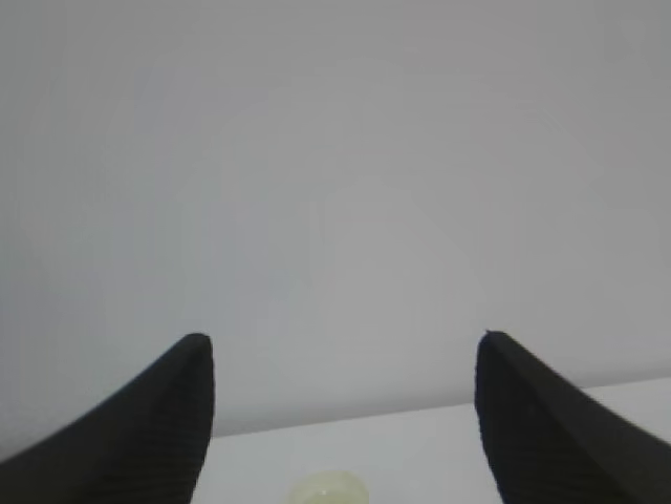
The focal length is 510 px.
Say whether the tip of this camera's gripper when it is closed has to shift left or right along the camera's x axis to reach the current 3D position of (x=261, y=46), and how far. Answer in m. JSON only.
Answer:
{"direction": "left", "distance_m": 0.068}

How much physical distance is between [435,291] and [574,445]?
504 millimetres

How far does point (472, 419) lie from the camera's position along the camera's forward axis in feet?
1.89

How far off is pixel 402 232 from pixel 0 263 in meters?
0.40

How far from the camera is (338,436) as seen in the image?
56.1 cm

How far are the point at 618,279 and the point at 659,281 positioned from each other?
0.05m

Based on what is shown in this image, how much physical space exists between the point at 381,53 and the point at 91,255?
13.50 inches

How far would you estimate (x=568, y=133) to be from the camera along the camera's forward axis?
0.52 metres

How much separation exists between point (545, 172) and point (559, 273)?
12.1 centimetres

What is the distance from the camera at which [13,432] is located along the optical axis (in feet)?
1.93

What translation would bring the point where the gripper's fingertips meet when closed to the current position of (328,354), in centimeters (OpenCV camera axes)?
(-1.0, 10.5, 46.9)

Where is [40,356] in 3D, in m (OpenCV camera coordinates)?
(-0.314, 0.129, 0.554)

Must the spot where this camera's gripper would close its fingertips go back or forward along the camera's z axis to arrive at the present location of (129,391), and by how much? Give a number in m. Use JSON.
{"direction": "back", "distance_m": 0.029}

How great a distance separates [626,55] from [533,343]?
0.32 m

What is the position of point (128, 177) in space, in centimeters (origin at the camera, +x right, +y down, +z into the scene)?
(-19.7, -5.4, 49.3)

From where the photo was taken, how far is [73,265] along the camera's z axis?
52.0 centimetres

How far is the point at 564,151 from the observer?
52.5 cm

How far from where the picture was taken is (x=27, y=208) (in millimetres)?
496

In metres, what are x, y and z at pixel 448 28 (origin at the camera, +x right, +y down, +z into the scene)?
(0.101, -0.185, 0.467)

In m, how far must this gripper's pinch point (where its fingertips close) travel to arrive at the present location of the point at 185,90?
0.41

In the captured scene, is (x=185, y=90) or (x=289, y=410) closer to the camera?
(x=185, y=90)

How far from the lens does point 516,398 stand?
0.315 feet

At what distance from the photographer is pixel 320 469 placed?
516mm
